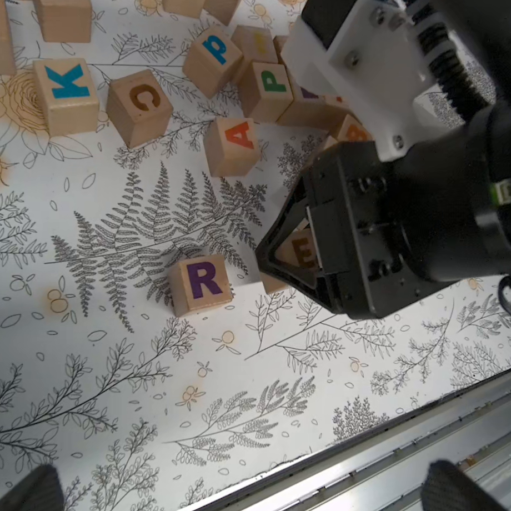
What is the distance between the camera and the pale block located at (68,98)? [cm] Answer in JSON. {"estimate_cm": 21.7}
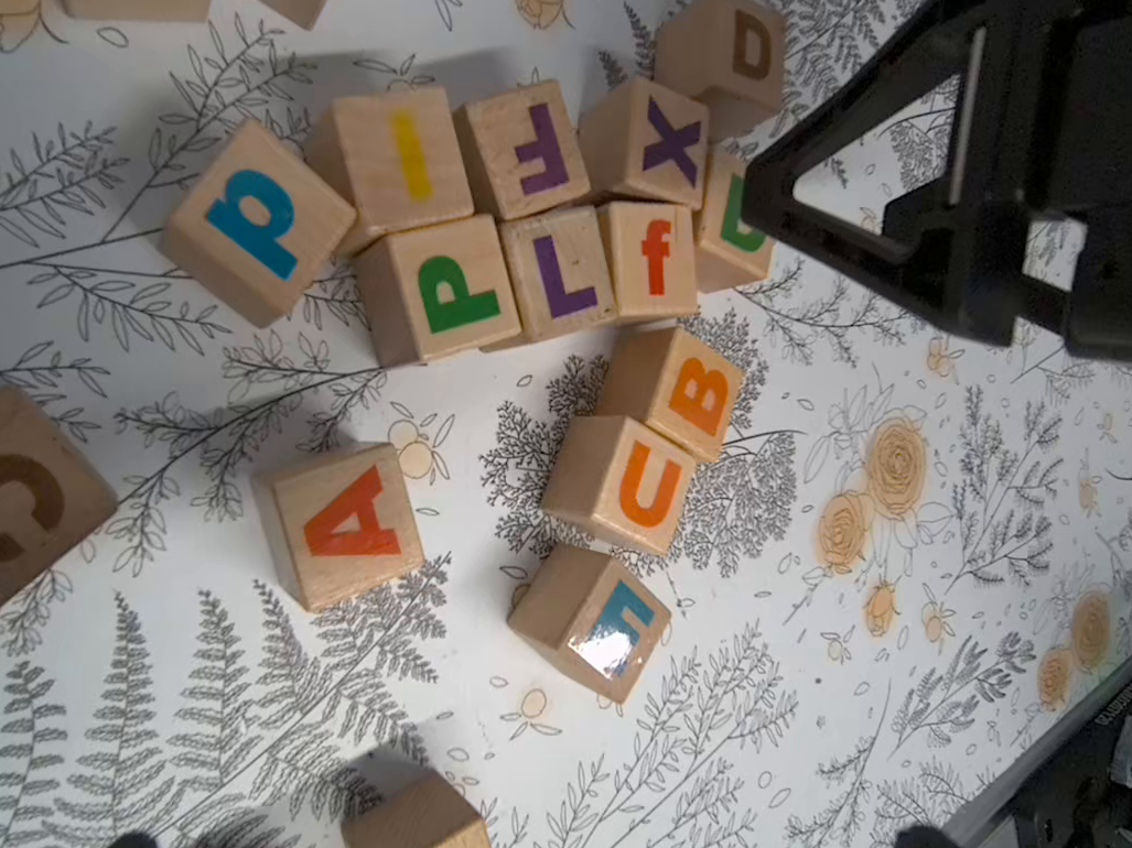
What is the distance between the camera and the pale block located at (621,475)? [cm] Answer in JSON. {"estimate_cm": 20.6}
